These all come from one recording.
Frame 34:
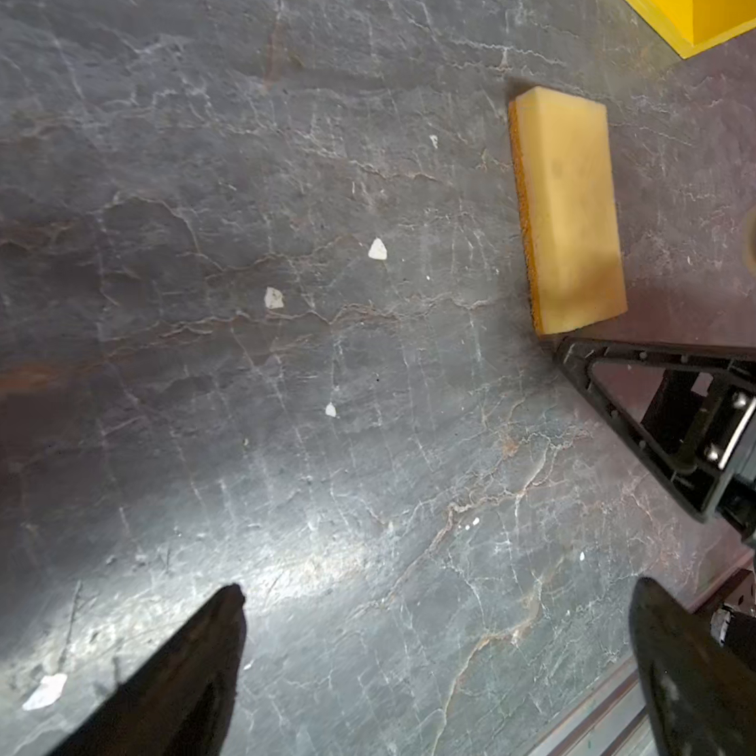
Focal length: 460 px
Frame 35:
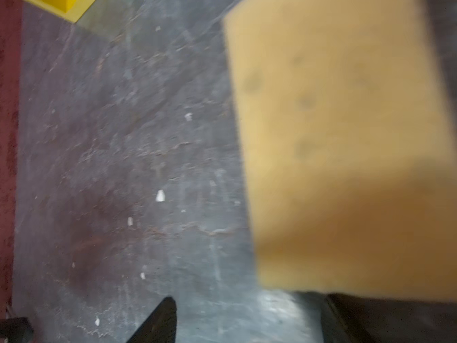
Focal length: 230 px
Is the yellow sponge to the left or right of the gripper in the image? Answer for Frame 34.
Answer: right
